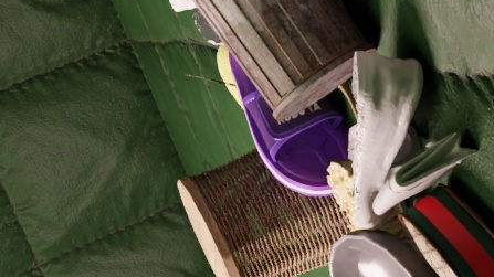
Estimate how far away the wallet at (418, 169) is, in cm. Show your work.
Edges: (374, 214), (473, 148)
Real span across the view ≈ 10.8 cm
Apparent span = √((473 - 374)² + (214 - 148)²) = 119 px
Focal length ≈ 1010 px
Depth = focal length × real span / apparent span = 1010 × 10.8 / 119 = 91.7 cm
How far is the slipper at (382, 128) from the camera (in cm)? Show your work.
Edges: (375, 49), (370, 229)
Real span across the view ≈ 17.6 cm
Apparent span = √((375 - 370)² + (229 - 49)²) = 180 px
Depth = focal length × real span / apparent span = 1010 × 17.6 / 180 = 98.8 cm
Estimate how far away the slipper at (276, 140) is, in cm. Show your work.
Edges: (226, 55), (329, 194)
Real span across the view ≈ 21.1 cm
Apparent span = √((329 - 226)² + (194 - 55)²) = 173 px
Depth = focal length × real span / apparent span = 1010 × 21.1 / 173 = 123.2 cm
